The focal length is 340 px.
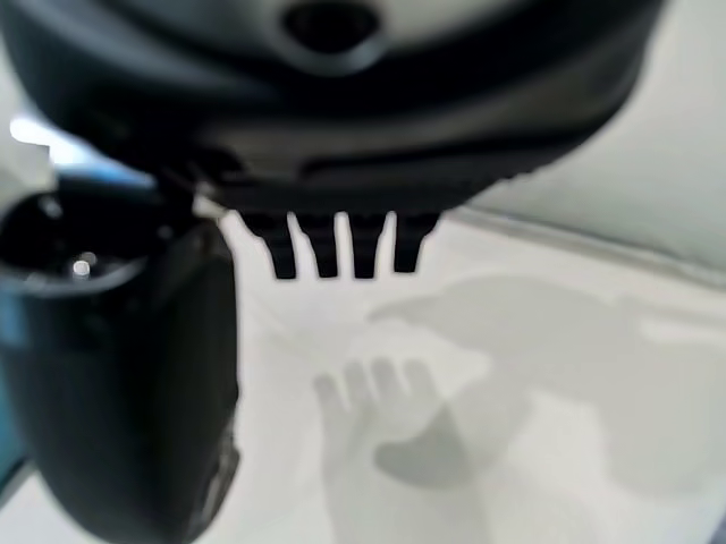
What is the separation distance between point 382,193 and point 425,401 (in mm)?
218

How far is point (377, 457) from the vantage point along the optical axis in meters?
0.245

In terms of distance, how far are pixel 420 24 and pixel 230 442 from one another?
0.113 meters

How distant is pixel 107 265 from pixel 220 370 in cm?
3.8

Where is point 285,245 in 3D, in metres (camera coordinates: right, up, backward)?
(-0.029, 0.014, -0.129)

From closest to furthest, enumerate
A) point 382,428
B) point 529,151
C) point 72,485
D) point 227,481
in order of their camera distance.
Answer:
point 529,151
point 72,485
point 227,481
point 382,428

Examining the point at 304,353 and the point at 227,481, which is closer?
the point at 227,481

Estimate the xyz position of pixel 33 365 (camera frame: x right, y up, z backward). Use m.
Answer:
(-0.060, -0.015, -0.062)

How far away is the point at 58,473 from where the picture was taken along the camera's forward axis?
0.261 feet

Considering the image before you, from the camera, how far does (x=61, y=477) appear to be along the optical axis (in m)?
0.080

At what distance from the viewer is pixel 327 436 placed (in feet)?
0.860

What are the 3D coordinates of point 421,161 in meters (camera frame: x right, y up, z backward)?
(0.011, 0.022, -0.061)

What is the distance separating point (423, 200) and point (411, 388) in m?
0.216

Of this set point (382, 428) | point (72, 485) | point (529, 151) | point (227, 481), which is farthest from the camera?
point (382, 428)

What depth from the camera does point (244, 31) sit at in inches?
1.69

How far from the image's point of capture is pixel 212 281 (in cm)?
8.1

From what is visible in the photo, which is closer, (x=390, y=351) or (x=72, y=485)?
(x=72, y=485)

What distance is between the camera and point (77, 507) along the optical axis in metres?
0.086

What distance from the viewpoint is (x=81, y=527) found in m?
0.091

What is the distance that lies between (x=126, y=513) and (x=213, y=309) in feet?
0.194

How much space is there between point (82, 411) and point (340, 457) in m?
0.213

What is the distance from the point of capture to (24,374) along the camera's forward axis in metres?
0.063

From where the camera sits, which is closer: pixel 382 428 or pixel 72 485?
pixel 72 485
